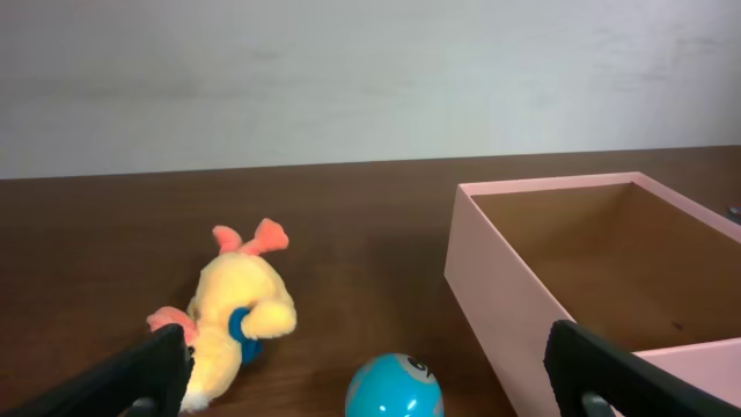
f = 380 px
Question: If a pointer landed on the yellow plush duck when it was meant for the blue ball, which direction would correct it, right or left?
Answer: Right.

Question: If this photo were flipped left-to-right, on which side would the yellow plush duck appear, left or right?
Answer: Right.

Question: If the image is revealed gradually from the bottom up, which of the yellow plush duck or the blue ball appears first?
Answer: The blue ball.

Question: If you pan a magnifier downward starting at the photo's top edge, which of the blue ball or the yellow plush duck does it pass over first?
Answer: The yellow plush duck.

